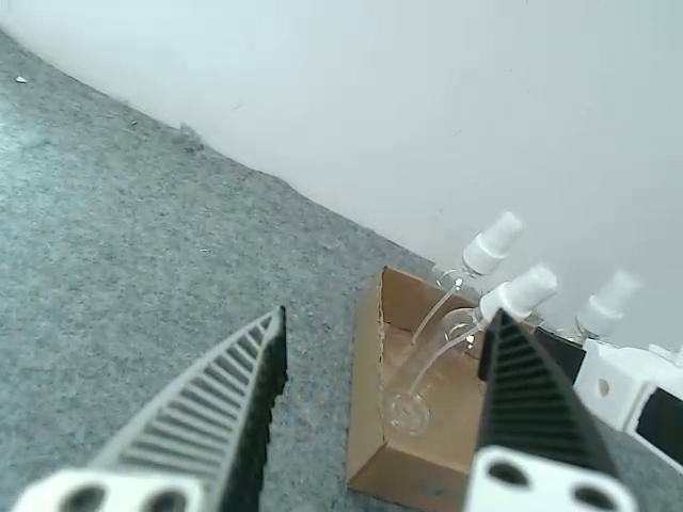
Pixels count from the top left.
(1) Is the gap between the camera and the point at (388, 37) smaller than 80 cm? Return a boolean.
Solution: true
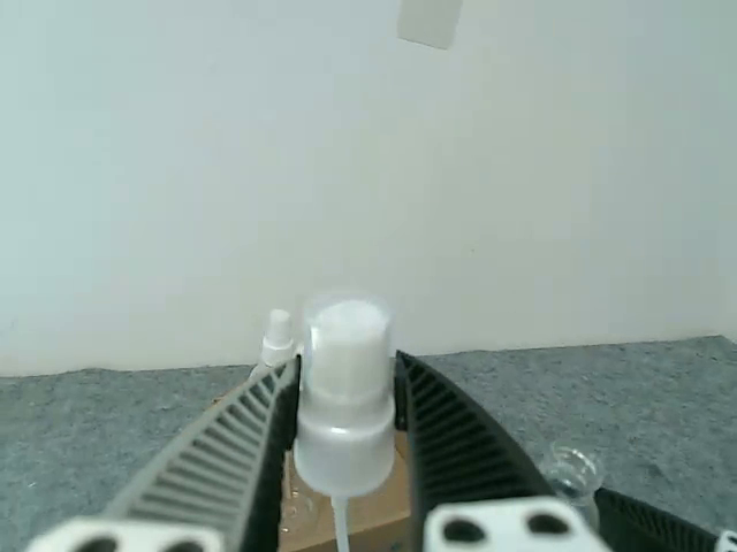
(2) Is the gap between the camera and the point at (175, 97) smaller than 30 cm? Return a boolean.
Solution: false
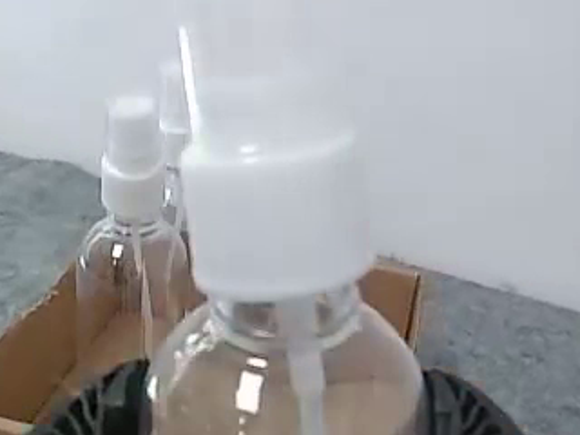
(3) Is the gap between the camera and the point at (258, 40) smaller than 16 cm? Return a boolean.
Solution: true
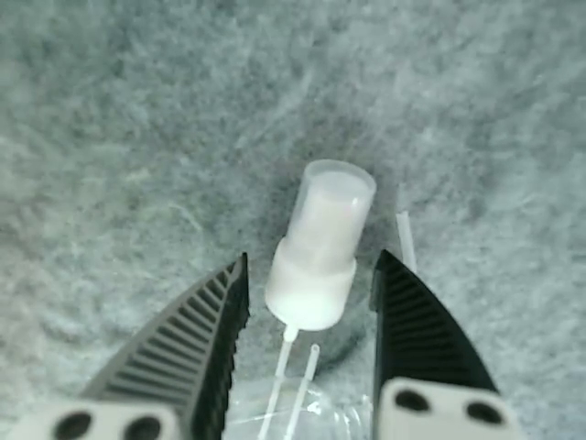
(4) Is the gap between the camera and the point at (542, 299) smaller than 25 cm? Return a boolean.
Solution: true
